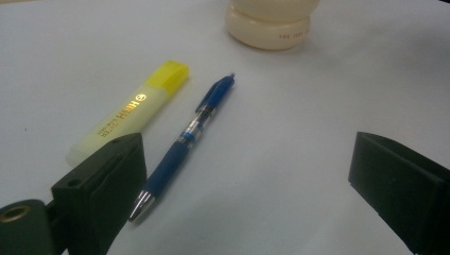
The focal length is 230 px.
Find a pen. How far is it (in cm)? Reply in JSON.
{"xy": [162, 173], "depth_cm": 14.0}
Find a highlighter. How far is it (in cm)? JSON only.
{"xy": [124, 122], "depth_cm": 15.7}
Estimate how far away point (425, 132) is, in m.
0.197
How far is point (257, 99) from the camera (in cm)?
20.6
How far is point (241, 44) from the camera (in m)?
0.268
